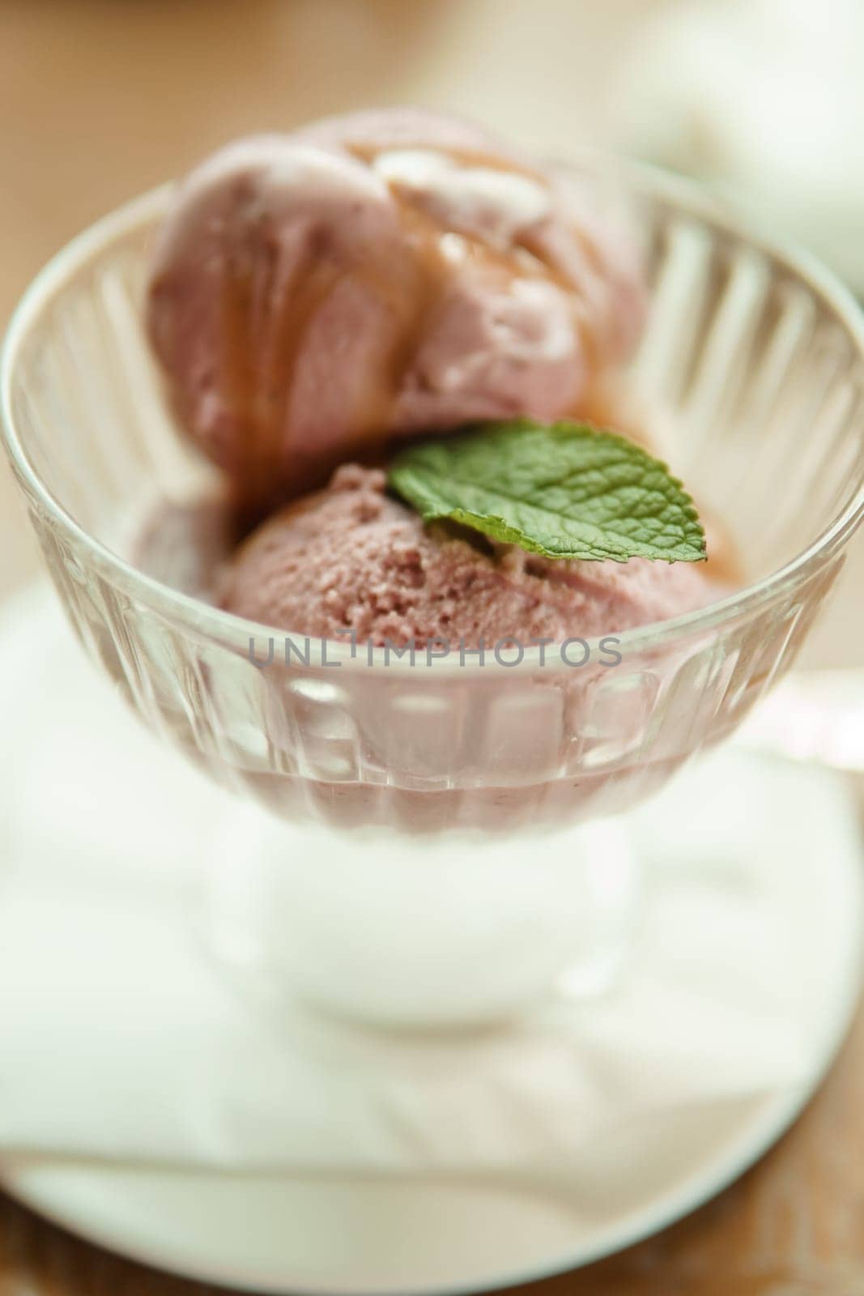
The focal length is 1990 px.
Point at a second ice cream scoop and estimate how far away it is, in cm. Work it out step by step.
Location: (377, 293)
Endpoints: (148, 324), (634, 258)
Size in pixels = √((634 - 148)² + (324 - 258)²) = 490 px
Actual size ≈ 5.5 cm
Depth = focal length · actual size / size in pixels = 1990 · 5.5 / 490 = 22.3 cm
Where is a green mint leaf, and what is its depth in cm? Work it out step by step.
Location: (552, 492)
Endpoints: (391, 463), (700, 522)
Size in pixels = √((700 - 391)² + (522 - 463)²) = 315 px
Actual size ≈ 3.4 cm
Depth = focal length · actual size / size in pixels = 1990 · 3.4 / 315 = 21.5 cm
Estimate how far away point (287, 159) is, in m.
0.219
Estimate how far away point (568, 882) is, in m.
0.268
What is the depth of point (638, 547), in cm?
20.5
